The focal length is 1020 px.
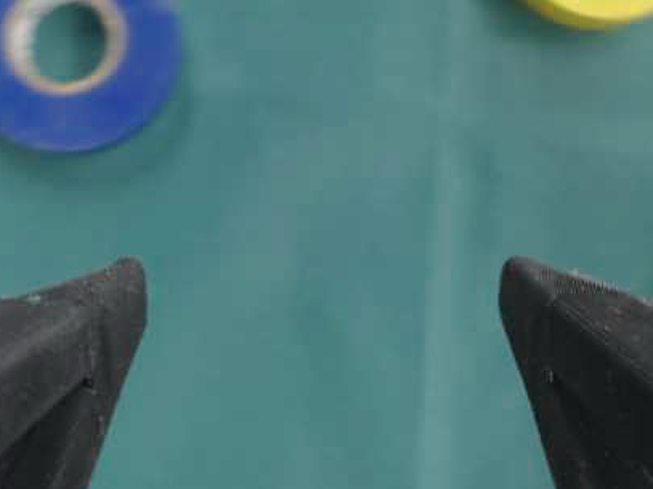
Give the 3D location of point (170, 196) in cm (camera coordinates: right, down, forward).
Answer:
(-5.5, -1.7, 35.7)

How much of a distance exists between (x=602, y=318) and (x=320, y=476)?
0.248 metres

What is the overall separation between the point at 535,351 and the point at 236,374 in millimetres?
222

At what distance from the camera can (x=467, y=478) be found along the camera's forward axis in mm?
365

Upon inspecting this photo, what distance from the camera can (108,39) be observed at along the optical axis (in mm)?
351

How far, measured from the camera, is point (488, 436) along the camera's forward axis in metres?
0.366

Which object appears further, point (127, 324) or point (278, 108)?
point (278, 108)

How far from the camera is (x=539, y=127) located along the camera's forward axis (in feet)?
1.208

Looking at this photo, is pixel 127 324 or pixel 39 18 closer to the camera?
pixel 127 324

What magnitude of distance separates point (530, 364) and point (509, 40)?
0.781ft

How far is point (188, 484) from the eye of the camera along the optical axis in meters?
0.357

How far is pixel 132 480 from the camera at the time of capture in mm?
355

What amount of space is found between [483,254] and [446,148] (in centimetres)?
4.0

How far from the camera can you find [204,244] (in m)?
0.358

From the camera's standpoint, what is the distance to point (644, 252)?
37.2cm

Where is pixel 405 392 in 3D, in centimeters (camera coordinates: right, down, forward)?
(2.8, 5.3, 36.4)
